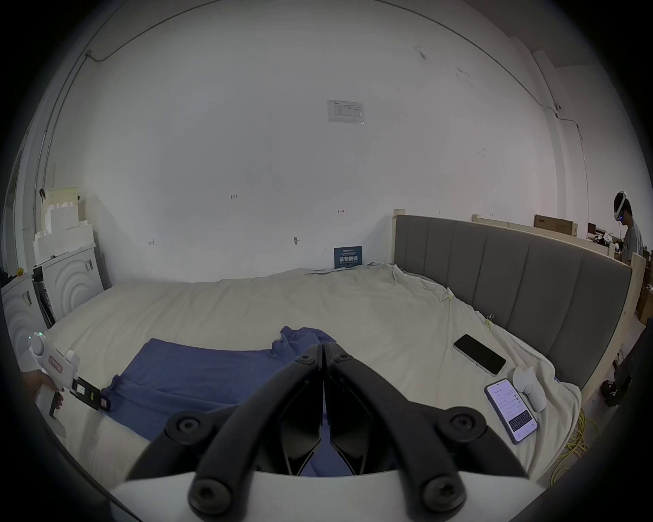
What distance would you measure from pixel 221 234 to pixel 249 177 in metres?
0.36

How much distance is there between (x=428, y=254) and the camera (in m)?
0.78

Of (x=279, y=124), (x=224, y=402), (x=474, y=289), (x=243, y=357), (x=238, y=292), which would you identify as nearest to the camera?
(x=224, y=402)

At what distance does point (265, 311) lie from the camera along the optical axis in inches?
25.70

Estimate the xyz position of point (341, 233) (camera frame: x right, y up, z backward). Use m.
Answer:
(0.088, 0.163, -1.134)

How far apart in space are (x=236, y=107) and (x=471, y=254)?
1.37 metres

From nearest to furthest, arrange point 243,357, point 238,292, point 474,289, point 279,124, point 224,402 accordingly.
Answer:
1. point 224,402
2. point 243,357
3. point 474,289
4. point 238,292
5. point 279,124

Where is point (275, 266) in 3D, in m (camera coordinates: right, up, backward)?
(-0.298, -0.030, -1.109)

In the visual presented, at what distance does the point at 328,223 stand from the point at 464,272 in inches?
29.99

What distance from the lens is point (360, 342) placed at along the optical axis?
0.47 metres

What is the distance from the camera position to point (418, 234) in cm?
84.2

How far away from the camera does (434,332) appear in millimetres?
464

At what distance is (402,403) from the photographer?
2.04 inches

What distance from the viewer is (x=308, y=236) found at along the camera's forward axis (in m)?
1.10

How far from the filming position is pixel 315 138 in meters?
0.96

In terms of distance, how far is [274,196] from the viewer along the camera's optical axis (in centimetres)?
101.0

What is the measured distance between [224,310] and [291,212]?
0.64 m

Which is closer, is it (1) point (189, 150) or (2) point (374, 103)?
(1) point (189, 150)

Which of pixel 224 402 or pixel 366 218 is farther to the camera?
pixel 366 218

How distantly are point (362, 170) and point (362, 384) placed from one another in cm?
116.9

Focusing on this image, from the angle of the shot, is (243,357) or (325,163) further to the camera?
(325,163)

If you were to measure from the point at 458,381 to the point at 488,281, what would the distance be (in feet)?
1.07

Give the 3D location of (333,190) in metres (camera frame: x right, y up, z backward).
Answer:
(0.036, 0.408, -1.061)
